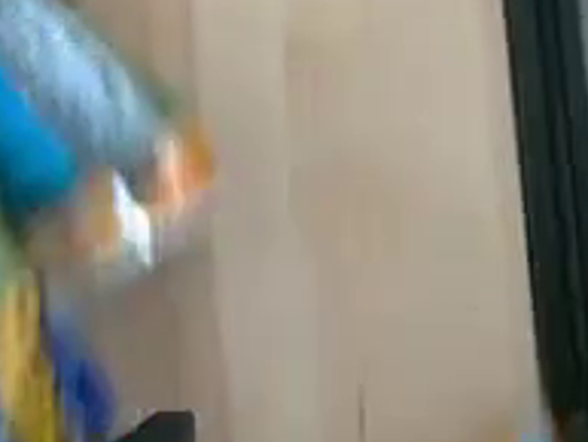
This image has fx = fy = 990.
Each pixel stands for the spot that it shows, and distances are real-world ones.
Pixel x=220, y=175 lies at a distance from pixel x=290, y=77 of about 2.5 centimeters.
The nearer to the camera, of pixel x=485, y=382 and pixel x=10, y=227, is pixel x=10, y=227.
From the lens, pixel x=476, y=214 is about 20.2 centimeters away.
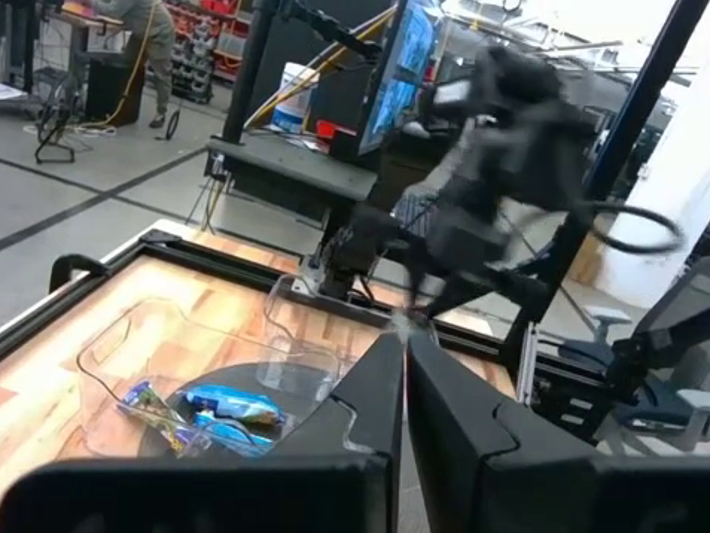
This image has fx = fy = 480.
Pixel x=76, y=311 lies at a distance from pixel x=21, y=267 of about 189.8 centimeters.
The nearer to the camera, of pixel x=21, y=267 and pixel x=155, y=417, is pixel x=155, y=417.
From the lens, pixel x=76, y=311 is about 66.9 centimeters away.
